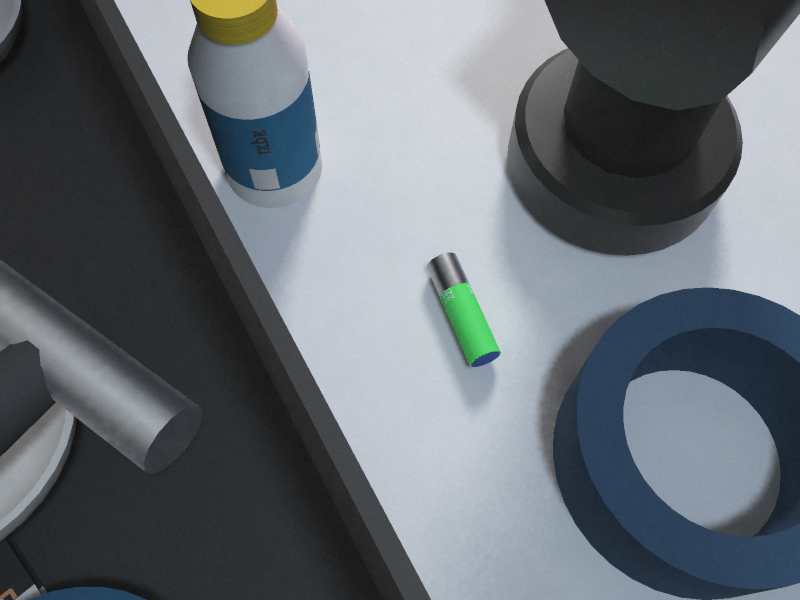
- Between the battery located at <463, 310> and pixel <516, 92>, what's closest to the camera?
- the battery located at <463, 310>
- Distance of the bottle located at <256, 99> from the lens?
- 30.8 centimetres
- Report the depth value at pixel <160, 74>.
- 41.2 centimetres
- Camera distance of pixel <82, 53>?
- 41.3 centimetres
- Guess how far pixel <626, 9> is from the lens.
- 25.8 centimetres
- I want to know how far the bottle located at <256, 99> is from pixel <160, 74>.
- 12.9 centimetres
